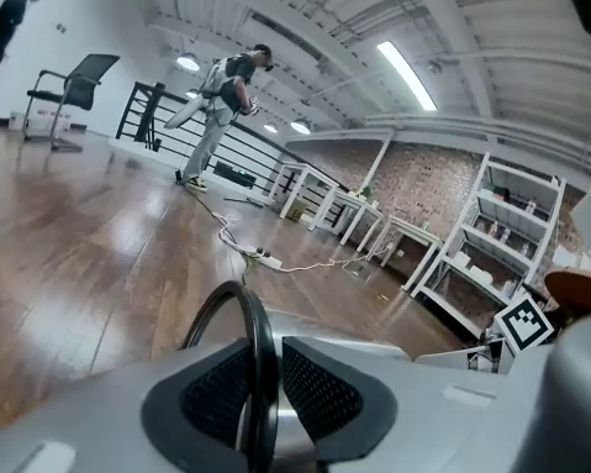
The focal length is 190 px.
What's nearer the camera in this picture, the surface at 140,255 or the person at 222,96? The surface at 140,255.
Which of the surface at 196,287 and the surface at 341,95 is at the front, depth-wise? The surface at 196,287.
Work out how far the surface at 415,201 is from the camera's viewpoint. 290 centimetres.
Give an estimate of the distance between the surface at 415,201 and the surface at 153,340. 357 centimetres.
